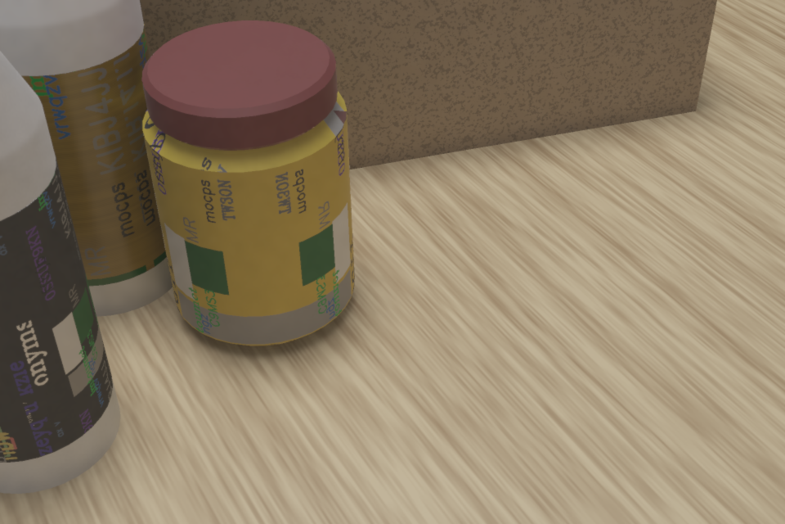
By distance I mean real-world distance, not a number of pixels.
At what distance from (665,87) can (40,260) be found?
1.019ft

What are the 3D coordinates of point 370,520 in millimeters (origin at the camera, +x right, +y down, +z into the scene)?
(-7, 79, 324)

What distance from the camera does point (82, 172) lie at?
1.175 feet

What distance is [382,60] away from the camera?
0.44 metres

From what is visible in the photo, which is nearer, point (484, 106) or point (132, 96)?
point (132, 96)

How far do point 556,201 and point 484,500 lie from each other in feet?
0.53

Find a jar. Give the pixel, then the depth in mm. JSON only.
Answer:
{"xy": [251, 179], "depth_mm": 332}

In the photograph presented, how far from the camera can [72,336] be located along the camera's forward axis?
0.31 metres

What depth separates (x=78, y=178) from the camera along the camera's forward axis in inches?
14.14

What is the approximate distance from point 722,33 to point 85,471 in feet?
1.32

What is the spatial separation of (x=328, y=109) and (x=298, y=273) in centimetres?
5.8

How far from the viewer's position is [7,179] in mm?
271

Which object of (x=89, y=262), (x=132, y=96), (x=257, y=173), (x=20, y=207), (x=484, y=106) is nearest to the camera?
(x=20, y=207)

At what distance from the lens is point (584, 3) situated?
0.45m

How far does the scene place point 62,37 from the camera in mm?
328

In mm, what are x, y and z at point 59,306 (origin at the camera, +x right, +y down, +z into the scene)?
(-95, 13, 304)

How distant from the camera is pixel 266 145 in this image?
1.080 feet

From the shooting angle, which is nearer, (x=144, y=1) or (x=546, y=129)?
(x=144, y=1)
